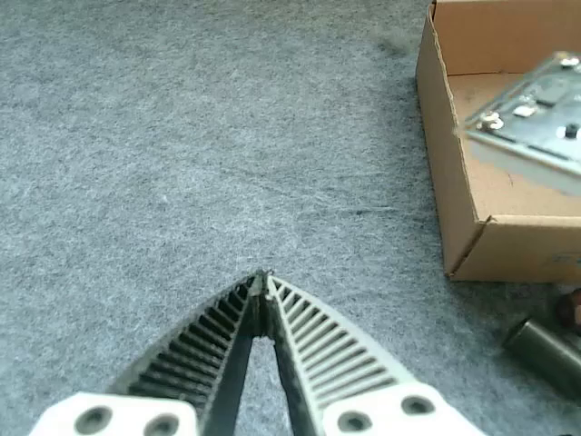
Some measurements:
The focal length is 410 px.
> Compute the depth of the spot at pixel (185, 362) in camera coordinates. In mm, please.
91mm
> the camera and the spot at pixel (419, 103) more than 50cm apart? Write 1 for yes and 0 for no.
0
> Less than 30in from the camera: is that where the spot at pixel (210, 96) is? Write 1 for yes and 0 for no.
1
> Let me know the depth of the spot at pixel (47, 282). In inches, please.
8.5in
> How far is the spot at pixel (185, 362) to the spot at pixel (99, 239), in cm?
16.3cm
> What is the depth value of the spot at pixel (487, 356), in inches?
7.0in
